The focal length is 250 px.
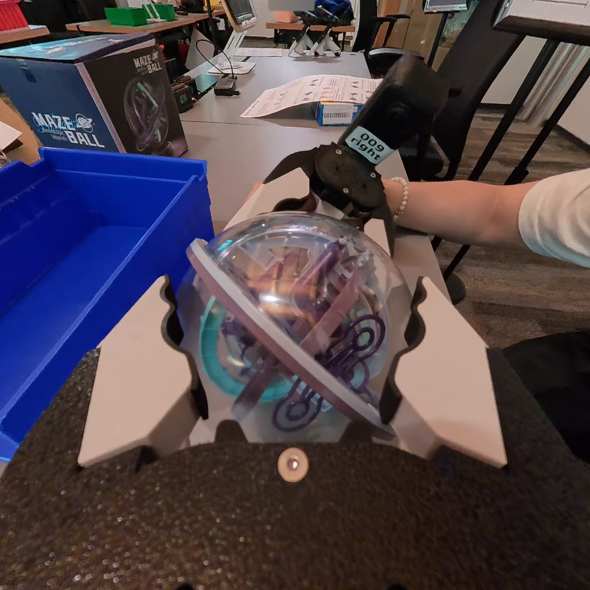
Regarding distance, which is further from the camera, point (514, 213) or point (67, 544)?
point (514, 213)

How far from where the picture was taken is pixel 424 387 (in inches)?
2.76

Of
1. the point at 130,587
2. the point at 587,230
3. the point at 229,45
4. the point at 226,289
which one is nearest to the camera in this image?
the point at 130,587

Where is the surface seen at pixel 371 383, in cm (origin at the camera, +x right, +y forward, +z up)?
(3.7, 11.9, -4.3)

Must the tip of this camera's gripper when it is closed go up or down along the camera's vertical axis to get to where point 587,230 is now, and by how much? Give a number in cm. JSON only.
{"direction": "up", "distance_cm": 5.7}

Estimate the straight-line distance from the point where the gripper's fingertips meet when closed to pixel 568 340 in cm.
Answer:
55.8

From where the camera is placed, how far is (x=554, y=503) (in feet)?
0.158

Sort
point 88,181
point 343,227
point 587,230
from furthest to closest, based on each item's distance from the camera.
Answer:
point 88,181 → point 587,230 → point 343,227

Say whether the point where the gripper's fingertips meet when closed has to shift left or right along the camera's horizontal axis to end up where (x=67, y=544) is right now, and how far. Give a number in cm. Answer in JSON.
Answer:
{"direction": "left", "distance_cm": 3.9}

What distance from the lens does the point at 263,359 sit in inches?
4.39

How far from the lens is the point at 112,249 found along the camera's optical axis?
0.336 metres

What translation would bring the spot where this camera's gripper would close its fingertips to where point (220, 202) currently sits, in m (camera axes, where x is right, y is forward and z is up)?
(-0.125, 0.264, 0.141)

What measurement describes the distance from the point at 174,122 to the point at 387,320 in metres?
0.577

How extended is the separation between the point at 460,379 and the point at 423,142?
1109 mm

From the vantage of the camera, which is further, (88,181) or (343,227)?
(88,181)

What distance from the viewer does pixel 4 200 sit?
0.877 ft

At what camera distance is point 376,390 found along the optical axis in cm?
12.0

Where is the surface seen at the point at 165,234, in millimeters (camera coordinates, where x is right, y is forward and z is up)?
(-120, 228, 56)

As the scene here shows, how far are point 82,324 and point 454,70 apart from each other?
4.877 ft

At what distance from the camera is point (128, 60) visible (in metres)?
0.373

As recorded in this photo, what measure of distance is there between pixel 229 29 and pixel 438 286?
5267 mm

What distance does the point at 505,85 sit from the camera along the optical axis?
2963 millimetres

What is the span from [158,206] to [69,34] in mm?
3968

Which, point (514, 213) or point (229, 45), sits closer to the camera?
point (514, 213)

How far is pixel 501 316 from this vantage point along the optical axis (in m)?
1.174

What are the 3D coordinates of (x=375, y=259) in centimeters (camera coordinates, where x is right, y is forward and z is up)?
(4.3, 13.4, 1.9)

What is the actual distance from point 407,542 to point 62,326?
345mm
